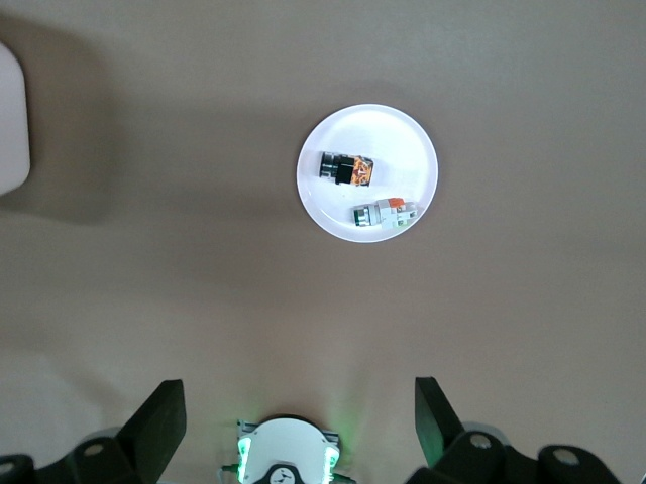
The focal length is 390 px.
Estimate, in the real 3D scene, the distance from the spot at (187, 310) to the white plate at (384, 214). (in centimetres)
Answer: about 35.1 cm
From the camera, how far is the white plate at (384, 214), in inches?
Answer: about 20.3 in
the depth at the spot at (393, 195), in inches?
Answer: about 21.1 in
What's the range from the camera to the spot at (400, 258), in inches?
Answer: about 22.7 in
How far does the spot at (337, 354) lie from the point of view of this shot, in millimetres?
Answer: about 649 mm
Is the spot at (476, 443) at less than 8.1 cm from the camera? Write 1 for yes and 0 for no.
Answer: 0
